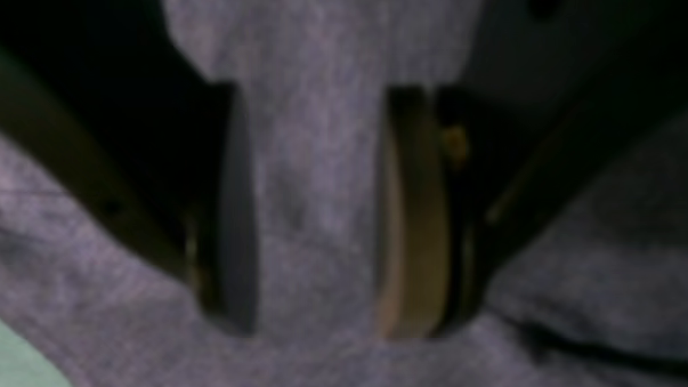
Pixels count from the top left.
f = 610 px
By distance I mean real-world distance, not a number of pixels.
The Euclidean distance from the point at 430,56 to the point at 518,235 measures four inches.
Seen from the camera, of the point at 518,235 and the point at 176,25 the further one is the point at 176,25.
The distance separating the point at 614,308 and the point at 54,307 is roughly seven inches.
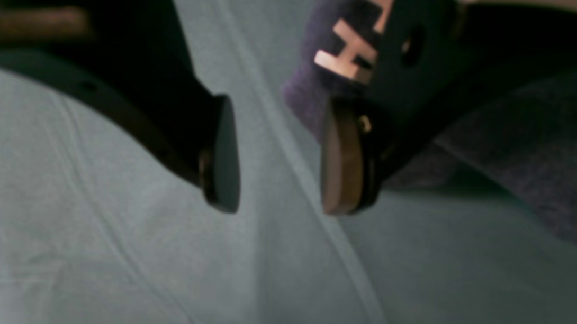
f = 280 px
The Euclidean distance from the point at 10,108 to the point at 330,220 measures nine inches.
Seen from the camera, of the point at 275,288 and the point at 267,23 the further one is the point at 275,288.
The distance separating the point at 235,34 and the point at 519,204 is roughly eight inches.
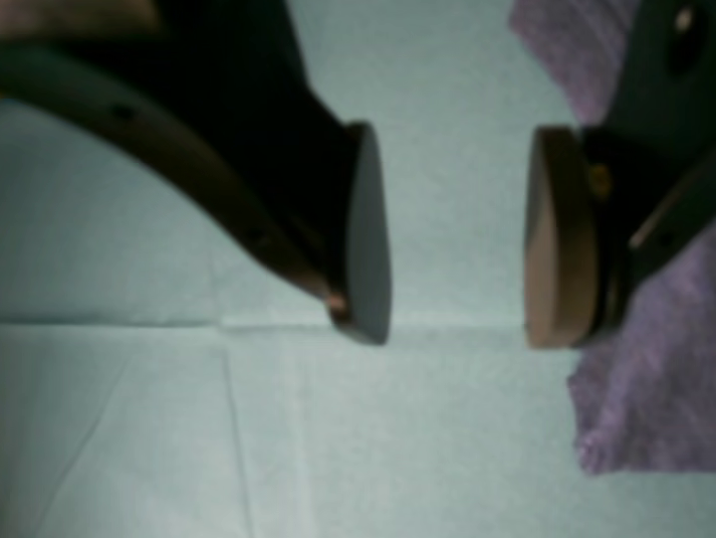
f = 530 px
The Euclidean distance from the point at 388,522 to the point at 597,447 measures five inches.
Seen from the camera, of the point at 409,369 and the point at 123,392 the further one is the point at 123,392.
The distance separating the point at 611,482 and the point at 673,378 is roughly two inches.
